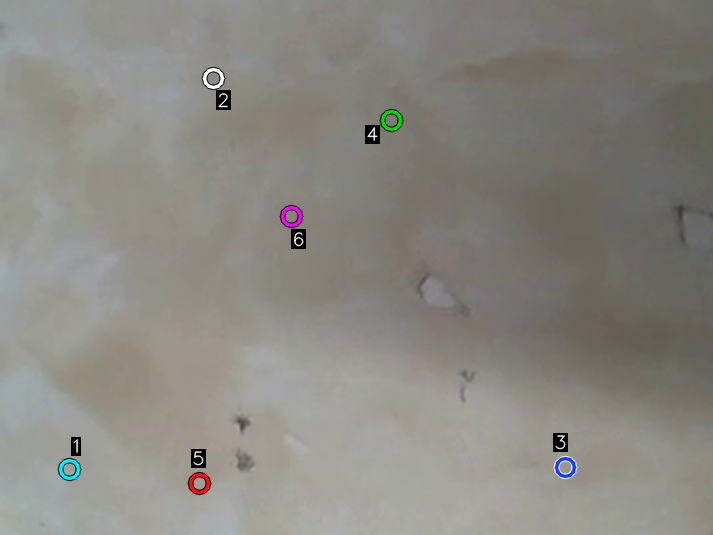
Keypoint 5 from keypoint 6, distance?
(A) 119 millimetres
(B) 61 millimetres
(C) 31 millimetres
B
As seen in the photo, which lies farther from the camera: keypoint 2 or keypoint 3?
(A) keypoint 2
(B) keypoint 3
A
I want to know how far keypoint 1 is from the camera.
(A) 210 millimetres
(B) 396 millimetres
A
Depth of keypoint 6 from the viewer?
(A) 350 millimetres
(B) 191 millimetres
B
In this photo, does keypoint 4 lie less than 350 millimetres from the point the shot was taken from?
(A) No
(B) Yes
B
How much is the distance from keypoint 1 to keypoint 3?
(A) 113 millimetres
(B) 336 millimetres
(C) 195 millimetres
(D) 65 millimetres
A
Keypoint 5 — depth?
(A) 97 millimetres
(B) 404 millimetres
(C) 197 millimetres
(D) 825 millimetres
C
